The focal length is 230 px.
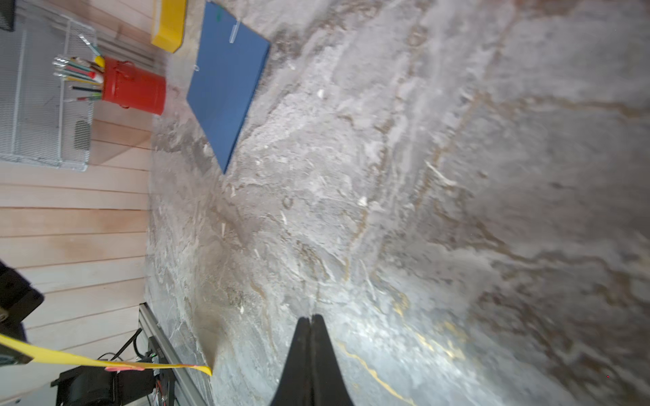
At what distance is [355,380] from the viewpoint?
14.3cm

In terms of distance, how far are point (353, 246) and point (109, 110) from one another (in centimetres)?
82.5

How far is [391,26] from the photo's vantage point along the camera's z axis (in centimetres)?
13.3

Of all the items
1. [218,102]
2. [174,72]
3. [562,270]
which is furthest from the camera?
[174,72]

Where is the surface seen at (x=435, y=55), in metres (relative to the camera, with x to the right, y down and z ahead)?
(0.063, -0.069, 0.116)

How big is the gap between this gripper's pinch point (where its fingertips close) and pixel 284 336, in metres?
0.119

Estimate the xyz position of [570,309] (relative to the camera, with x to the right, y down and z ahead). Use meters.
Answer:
(0.092, 0.036, 0.081)

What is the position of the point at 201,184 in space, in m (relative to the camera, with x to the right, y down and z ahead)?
(-0.175, -0.023, 0.359)

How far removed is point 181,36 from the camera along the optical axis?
1.517ft

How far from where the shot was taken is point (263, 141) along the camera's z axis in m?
0.230

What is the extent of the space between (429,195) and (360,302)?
74 millimetres

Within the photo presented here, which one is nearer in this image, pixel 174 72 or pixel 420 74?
pixel 420 74

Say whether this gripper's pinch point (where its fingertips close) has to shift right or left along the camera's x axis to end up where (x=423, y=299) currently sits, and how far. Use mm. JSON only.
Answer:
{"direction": "right", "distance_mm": 56}

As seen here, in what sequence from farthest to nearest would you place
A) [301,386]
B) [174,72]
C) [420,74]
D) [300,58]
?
[174,72] > [300,58] > [420,74] > [301,386]

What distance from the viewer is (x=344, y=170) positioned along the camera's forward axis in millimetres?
155

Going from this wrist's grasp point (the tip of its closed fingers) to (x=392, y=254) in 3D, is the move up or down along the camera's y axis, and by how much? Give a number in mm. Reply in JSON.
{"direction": "up", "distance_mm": 22}

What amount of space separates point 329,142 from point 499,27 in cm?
10.1

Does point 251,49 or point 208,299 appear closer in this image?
point 251,49

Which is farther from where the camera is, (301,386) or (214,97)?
(214,97)

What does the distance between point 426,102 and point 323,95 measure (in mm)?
78

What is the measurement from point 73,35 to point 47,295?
61.5 cm

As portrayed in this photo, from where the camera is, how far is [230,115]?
0.288 m

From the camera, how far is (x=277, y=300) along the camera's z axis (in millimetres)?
205

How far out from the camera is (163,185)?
0.553 metres

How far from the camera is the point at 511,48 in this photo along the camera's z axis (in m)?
0.094

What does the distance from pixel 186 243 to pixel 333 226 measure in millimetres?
347

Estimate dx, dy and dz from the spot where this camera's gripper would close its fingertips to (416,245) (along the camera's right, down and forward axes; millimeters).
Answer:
(54, -29, 24)
